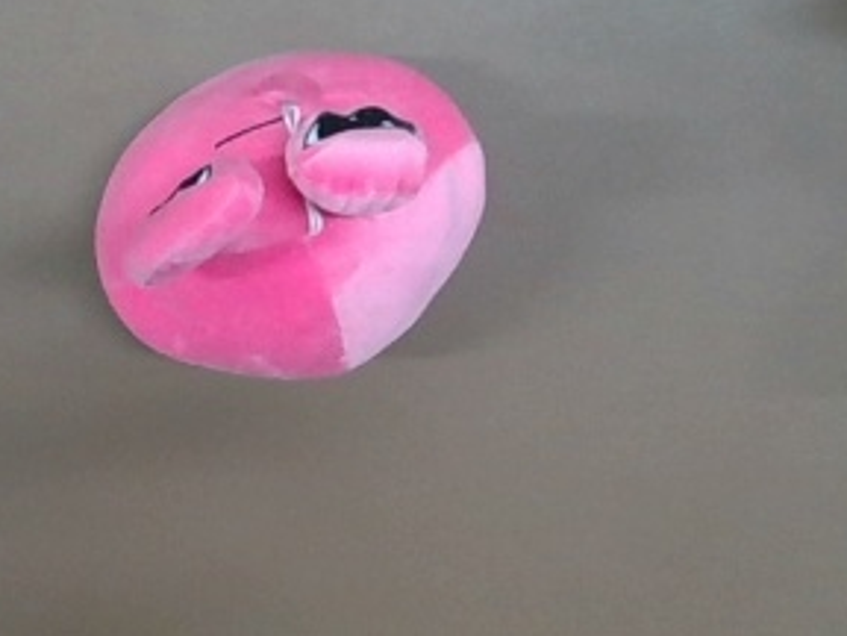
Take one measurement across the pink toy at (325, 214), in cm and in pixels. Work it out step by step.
True span ≈ 17.9 cm
Edge pixels: (101, 214), (480, 214)
Span in the image = 480 - 101 = 379 px
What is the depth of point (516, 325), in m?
0.624
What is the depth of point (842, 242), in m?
0.602
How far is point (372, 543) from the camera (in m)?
0.654
